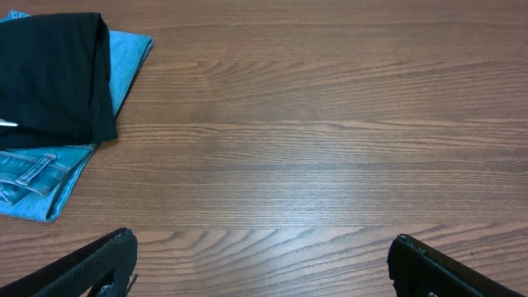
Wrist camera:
Guess how far the black fabric seen at (55, 100) is from the lens.
1: 68.3 cm 2: 9.4 cm 3: 18.2 cm 4: 35.2 cm
4
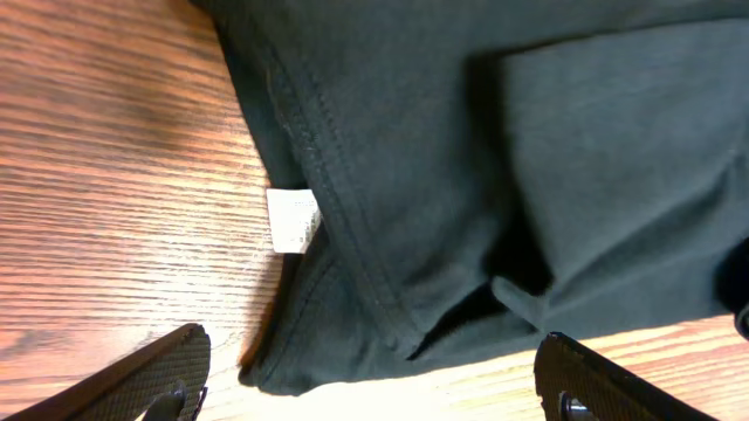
Guess how far the black fabric seen at (510, 132) is from the lens.
1: 4.9 cm 2: 15.0 cm 3: 8.5 cm
2
